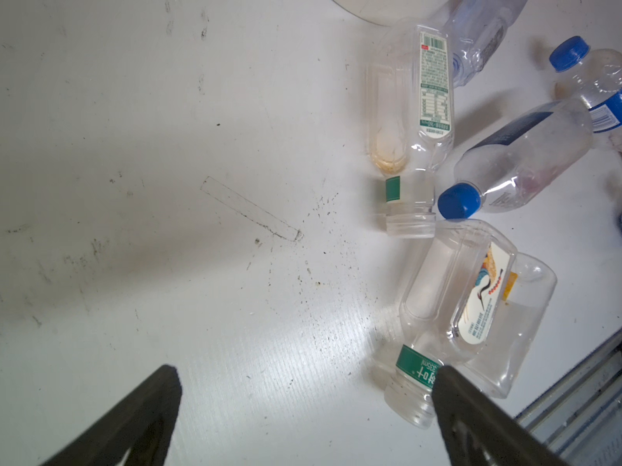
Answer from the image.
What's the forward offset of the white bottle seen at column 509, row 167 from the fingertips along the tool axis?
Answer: Approximately 16.4 centimeters
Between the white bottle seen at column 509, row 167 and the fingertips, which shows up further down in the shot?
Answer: The fingertips
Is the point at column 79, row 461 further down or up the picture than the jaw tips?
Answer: Down
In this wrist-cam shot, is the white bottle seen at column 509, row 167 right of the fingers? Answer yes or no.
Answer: Yes
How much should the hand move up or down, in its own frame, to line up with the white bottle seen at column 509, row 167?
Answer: 3.3 centimeters up
